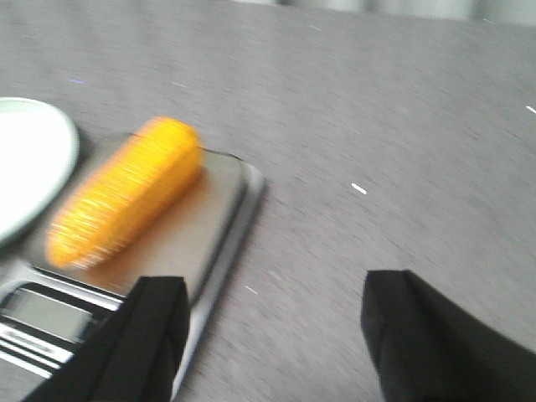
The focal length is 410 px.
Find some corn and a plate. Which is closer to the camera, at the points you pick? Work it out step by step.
Corn: at (126, 193), depth ~ 28.7 cm
Plate: at (29, 159), depth ~ 40.8 cm
Compare the depths: 28.7 < 40.8
Answer: corn
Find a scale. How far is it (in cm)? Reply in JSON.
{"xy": [209, 226], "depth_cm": 30.9}
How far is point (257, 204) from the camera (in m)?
0.367
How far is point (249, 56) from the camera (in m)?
0.519
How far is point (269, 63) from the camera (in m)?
0.506
